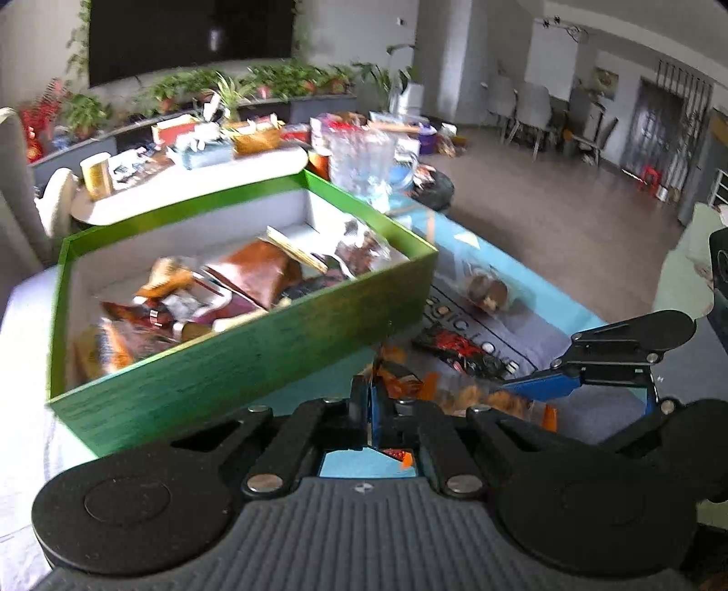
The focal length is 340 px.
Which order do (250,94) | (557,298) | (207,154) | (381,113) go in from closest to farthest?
(557,298) → (207,154) → (250,94) → (381,113)

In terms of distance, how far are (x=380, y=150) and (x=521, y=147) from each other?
4.335 m

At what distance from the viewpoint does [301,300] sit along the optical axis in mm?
191

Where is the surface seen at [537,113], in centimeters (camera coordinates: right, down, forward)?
(193.4, -212.8, 299.0)

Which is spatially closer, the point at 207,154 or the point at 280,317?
the point at 280,317

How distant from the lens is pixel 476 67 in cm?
347.2

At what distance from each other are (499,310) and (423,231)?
0.543 ft

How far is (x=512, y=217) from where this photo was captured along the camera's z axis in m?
1.885

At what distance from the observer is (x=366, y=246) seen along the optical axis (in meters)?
0.264

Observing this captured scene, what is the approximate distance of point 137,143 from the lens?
1702 mm

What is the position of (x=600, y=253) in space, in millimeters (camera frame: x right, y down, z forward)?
(1464, -315, 1722)

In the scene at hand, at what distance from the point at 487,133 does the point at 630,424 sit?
485.6 centimetres

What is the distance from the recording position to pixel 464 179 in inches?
90.95

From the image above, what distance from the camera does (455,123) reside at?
153.92 inches

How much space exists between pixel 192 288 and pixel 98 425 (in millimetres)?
133

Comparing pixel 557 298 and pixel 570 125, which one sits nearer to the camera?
pixel 557 298

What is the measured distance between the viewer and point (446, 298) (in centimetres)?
31.6

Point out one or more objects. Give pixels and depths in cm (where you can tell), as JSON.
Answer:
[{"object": "orange-brown snack packet", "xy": [395, 378]}, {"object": "brown cake", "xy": [486, 291], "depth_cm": 29.1}, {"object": "black-and-red packet", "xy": [458, 349], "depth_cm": 24.6}, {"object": "green box", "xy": [246, 337], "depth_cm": 17.9}]
